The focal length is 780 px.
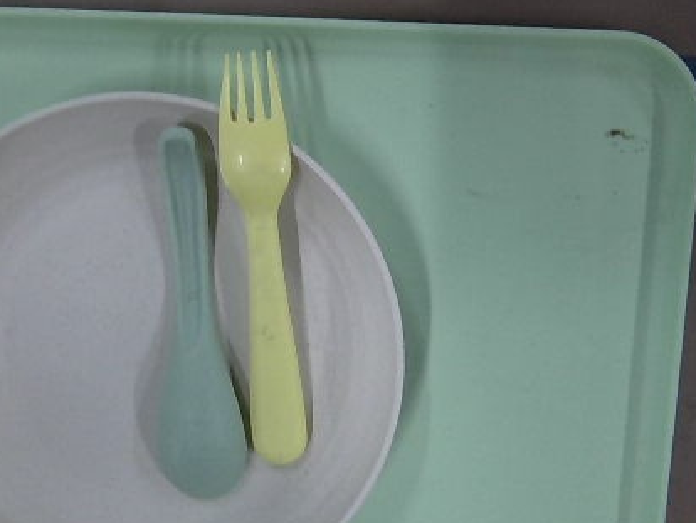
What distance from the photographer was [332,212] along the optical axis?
29.4 cm

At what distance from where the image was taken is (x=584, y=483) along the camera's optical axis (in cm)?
32.9

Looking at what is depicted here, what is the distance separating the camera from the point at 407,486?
0.325 m

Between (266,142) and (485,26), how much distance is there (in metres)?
0.098

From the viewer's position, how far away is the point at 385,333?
0.973 ft

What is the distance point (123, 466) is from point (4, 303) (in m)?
0.082

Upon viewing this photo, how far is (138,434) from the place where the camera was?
1.033 feet

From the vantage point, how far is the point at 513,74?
313mm

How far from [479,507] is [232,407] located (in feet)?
0.368

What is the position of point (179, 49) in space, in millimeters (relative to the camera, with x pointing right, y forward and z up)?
(-66, 306, 83)

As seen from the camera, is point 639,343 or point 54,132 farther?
point 639,343

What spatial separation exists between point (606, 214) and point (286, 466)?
166 millimetres

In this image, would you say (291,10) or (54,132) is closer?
(54,132)

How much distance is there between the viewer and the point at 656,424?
326mm

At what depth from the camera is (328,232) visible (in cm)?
30.3

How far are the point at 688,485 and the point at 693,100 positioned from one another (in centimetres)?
15.9

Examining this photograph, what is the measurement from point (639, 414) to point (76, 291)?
0.774 ft

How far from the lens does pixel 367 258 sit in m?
0.292

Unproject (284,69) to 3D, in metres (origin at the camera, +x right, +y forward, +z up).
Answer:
(-0.025, 0.308, 0.075)

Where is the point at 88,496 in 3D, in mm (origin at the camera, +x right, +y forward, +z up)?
(-108, 316, -98)
